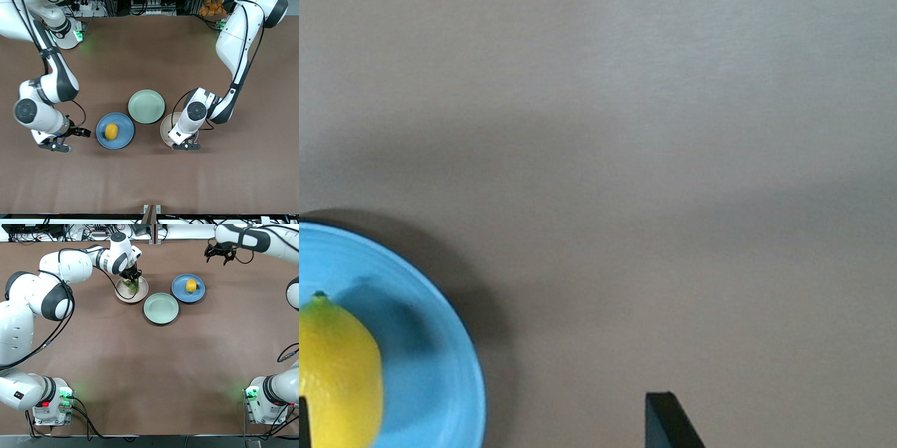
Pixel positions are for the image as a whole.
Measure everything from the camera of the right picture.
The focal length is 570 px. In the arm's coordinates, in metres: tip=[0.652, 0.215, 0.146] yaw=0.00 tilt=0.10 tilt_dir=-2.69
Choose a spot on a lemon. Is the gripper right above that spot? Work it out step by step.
Lemon: at (323, 380)
Where the gripper would land: (518, 258)
Offset right in the picture ~ -0.087 m
Offset up in the picture ~ -0.043 m
Picture right, in the arm's axes = (cos(yaw), sin(yaw)) = (cos(0.00), sin(0.00)) = (1.000, 0.000)
Picture up, in the arm's axes = (-sin(yaw), cos(yaw)) = (0.000, 1.000)
Move = offset right * picture right + offset up * picture up = -0.087 * (1.000, 0.000) + (-0.043) * (0.000, 1.000) = (-0.087, -0.043) m
Goal = tip + move = (0.652, 0.215) + (-0.087, -0.043) = (0.565, 0.172) m
Length of the move = sqrt((-0.087)**2 + (-0.043)**2) = 0.097 m
Lined up (within 0.02 m)? 0.097 >= 0.02, so no
